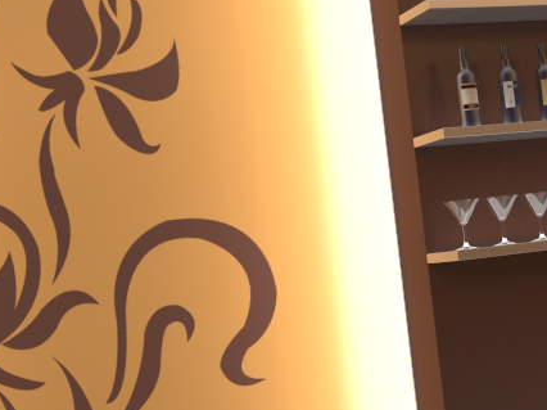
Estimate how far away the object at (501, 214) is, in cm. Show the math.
Edges: (492, 196), (506, 243)
Real size ≈ 17.5 cm
Size in pixels = √((506 − 492)² + (243 − 196)²) = 49 px
Focal length ≈ 1140 px
Distance from the camera = focal length × real size ÷ size in pixels = 1140 × 17.5 ÷ 49 = 407.1 cm
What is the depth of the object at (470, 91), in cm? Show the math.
Edges: (462, 47), (472, 125)
Real size ≈ 28.2 cm
Size in pixels = √((472 − 462)² + (125 − 47)²) = 79 px
Distance from the camera = focal length × real size ÷ size in pixels = 1140 × 28.2 ÷ 79 = 406.9 cm
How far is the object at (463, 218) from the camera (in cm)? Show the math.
Edges: (463, 199), (463, 246)
Real size ≈ 16.8 cm
Size in pixels = 246 − 199 = 47 px
Distance from the camera = focal length × real size ÷ size in pixels = 1140 × 16.8 ÷ 47 = 407.5 cm
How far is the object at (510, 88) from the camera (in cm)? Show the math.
Edges: (504, 44), (511, 123)
Real size ≈ 28.5 cm
Size in pixels = √((511 − 504)² + (123 − 44)²) = 79 px
Distance from the camera = focal length × real size ÷ size in pixels = 1140 × 28.5 ÷ 79 = 411.3 cm
